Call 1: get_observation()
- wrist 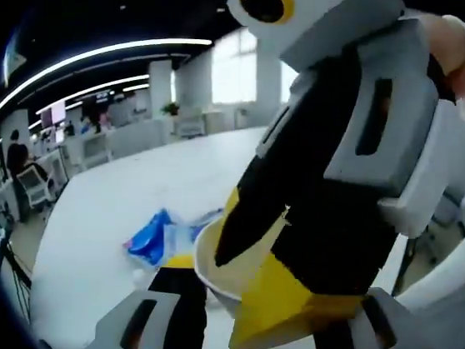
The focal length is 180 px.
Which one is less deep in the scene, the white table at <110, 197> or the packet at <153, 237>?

The packet

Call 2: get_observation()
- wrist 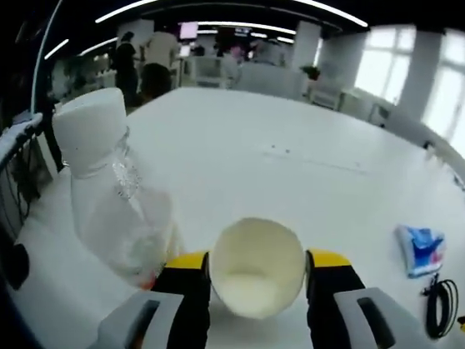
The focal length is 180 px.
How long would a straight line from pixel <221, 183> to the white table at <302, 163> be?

Around 0.18 m

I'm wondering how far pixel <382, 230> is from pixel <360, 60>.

Around 4.54 m

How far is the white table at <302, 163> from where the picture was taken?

Around 0.35 m

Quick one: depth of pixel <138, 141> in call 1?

Around 1.25 m

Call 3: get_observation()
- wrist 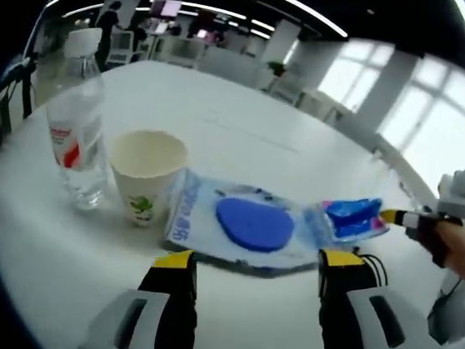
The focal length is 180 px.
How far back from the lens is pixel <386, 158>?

Around 1.73 m

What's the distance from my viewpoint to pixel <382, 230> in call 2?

Around 0.21 m

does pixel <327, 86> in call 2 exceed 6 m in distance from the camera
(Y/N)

N

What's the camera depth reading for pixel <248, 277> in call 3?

Around 0.17 m

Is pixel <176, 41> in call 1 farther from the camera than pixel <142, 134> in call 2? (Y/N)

Y

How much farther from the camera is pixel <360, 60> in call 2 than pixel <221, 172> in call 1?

2.04 m

